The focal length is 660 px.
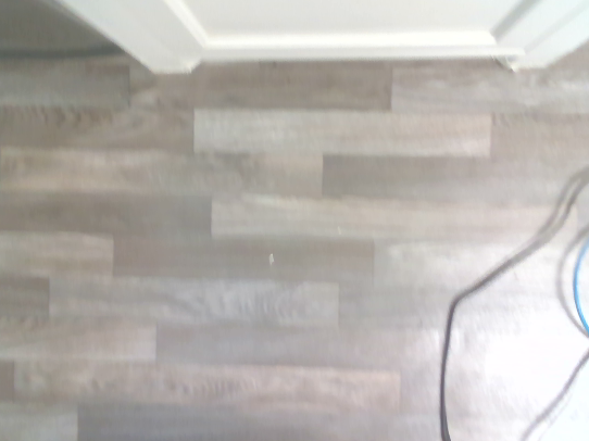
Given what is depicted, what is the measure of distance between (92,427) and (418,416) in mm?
493

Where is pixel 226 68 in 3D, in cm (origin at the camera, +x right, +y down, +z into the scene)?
(-10.1, -22.6, 97.6)

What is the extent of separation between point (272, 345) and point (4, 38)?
2.016 ft

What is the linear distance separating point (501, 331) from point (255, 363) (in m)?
0.367

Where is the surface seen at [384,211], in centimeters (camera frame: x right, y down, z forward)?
(13.3, -1.4, 98.0)

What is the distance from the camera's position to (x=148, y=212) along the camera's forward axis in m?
0.996

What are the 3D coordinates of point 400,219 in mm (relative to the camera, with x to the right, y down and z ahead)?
(157, -1, 980)

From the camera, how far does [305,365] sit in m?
1.000

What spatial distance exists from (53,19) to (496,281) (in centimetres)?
76.6

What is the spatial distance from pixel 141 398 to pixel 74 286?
0.651 ft

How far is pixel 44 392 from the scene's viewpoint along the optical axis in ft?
3.345

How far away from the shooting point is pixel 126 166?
99.3cm

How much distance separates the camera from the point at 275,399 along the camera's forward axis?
3.296ft

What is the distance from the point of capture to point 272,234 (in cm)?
99.0

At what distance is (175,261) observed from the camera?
0.999 meters

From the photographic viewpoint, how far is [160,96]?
98.4cm

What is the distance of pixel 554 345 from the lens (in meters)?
0.982

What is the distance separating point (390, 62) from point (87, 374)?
25.76 inches
